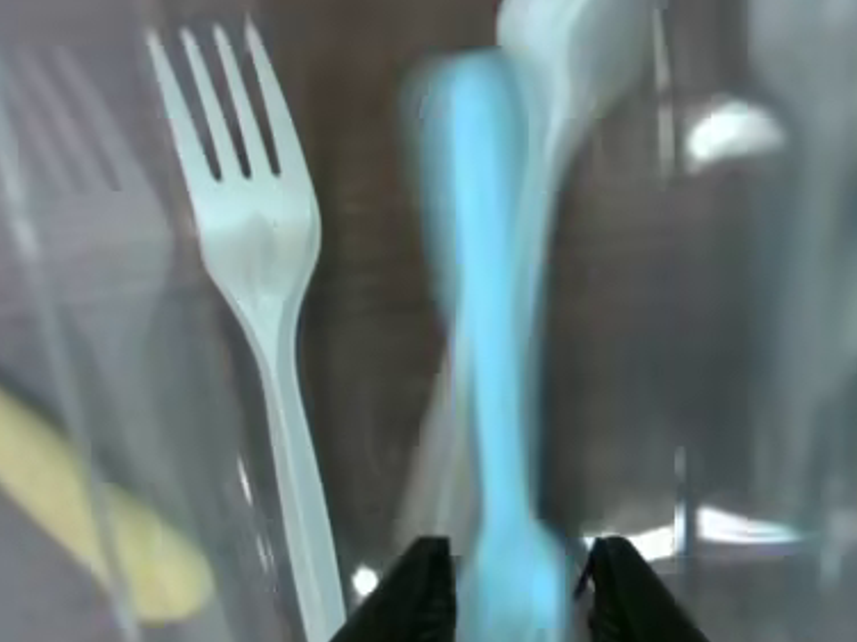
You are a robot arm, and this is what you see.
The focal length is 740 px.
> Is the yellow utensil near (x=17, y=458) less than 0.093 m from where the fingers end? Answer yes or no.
No.
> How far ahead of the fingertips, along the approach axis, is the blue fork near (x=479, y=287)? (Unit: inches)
3.8 in forward.
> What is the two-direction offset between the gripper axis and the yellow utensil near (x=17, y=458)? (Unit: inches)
Move the gripper 4.9 in to the left and 1.5 in down.
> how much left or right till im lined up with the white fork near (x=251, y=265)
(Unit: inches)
2.6 in to the left, more or less.
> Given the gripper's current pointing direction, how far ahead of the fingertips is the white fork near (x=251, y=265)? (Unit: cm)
9.4 cm from the fingertips.
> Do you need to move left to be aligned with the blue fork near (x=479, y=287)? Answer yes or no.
Yes.
